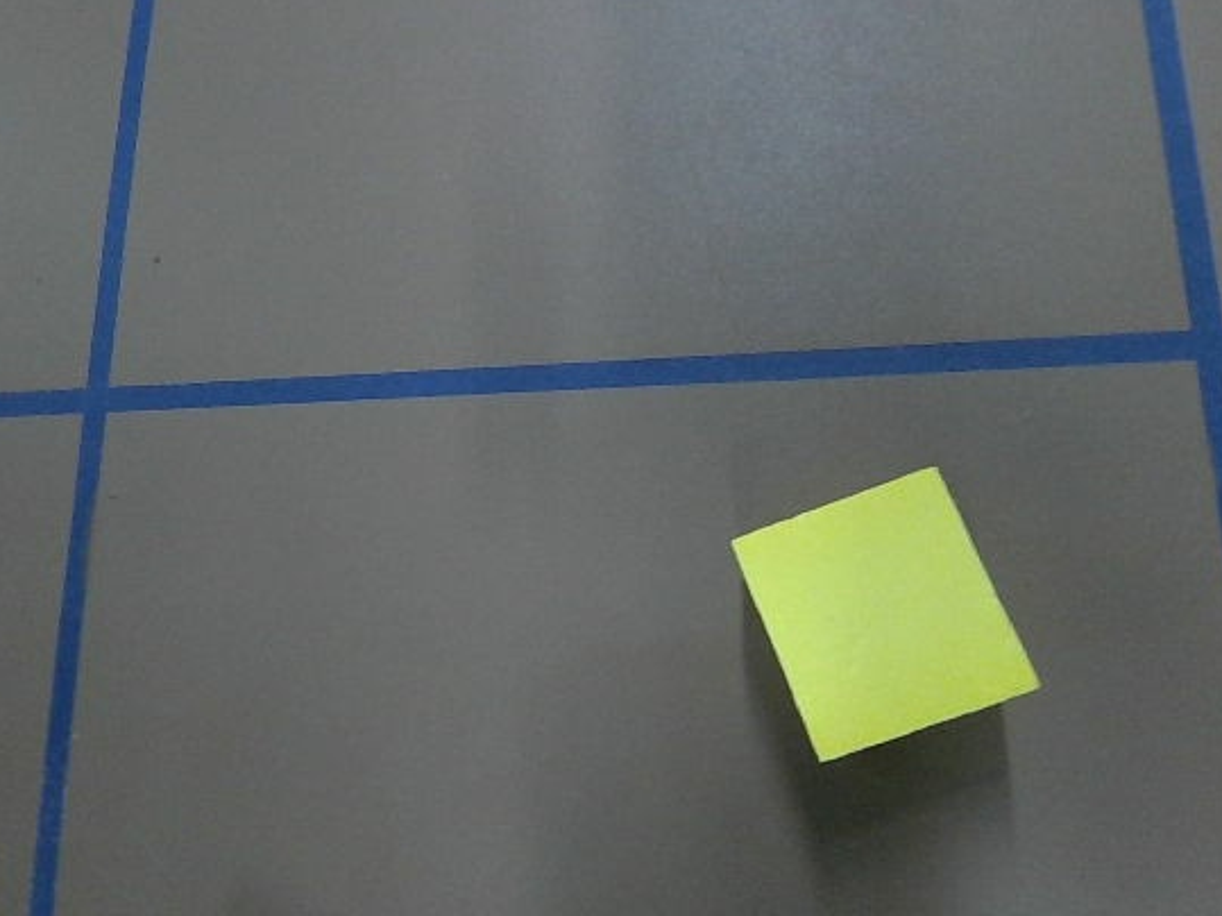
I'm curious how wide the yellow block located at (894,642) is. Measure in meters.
0.058 meters.
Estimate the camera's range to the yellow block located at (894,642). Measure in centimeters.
27.6 centimeters.
